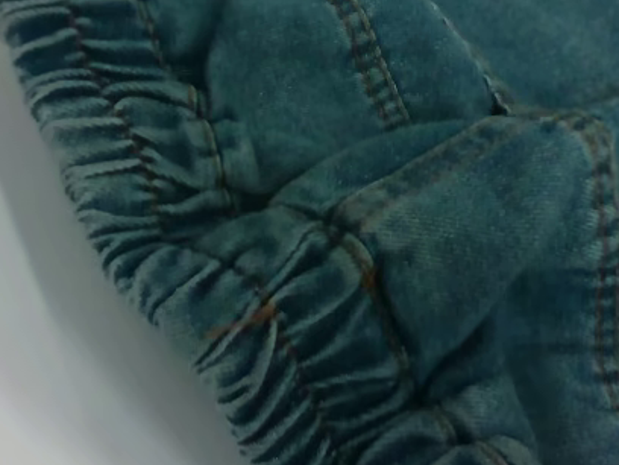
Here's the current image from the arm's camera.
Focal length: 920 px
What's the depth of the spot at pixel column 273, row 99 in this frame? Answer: 24.2 cm
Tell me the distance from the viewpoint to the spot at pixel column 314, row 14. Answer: 25.3 cm
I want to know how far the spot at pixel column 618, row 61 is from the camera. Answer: 30.7 cm
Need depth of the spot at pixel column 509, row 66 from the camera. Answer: 28.6 cm
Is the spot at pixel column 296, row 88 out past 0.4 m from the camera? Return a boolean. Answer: false
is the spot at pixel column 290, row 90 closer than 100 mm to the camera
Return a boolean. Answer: false
